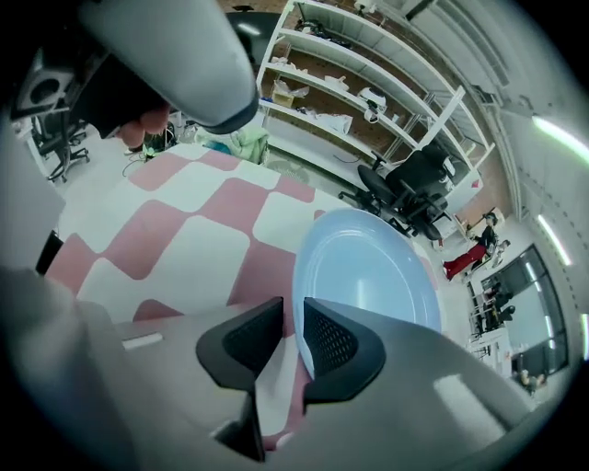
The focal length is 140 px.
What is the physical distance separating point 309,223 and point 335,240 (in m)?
0.05

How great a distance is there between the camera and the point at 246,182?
7.48 inches

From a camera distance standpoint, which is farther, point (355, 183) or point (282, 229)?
point (355, 183)

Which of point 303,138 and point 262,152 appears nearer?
point 262,152

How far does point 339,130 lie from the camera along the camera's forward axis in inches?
53.17

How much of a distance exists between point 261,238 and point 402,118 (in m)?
2.55

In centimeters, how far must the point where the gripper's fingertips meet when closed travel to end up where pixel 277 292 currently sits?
1.8

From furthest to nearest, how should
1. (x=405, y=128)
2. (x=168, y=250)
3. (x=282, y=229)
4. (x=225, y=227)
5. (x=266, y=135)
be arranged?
(x=405, y=128) > (x=266, y=135) > (x=282, y=229) > (x=225, y=227) > (x=168, y=250)

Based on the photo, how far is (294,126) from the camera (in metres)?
1.81

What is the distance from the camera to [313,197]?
0.23 meters

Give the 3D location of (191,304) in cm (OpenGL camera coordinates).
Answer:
(-8.2, -6.0, -8.7)

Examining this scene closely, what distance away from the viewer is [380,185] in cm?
115.4

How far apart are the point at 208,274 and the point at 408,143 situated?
2655mm

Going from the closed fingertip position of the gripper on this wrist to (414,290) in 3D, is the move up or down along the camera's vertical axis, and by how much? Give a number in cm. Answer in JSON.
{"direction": "down", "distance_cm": 3.6}

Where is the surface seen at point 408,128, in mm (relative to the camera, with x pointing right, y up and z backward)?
(1647, 1478, -1397)

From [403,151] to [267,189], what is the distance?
8.342 ft

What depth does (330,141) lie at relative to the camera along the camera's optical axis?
191.0 centimetres

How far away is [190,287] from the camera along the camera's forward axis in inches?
3.67

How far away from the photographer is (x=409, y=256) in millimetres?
170

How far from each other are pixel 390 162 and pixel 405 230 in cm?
113.8

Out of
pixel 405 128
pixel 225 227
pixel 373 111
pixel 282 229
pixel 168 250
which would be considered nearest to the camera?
pixel 168 250

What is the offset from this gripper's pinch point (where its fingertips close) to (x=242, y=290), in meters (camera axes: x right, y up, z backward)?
(-0.039, 0.000, -0.004)

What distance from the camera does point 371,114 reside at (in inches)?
41.85

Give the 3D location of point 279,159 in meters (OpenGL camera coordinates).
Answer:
(-0.199, 0.892, -1.643)

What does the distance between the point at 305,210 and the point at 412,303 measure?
21.5 centimetres

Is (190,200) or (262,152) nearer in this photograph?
(190,200)

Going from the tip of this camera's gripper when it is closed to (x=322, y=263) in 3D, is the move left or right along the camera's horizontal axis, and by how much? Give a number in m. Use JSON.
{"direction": "right", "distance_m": 0.037}
